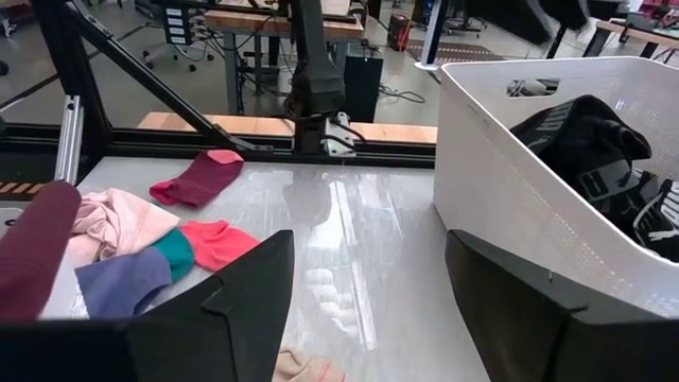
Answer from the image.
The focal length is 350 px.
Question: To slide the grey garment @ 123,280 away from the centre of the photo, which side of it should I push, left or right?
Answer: right

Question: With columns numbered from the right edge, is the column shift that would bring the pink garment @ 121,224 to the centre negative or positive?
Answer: negative

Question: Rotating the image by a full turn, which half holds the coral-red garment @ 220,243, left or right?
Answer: left

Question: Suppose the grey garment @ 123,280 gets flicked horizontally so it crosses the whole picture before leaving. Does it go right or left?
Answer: right

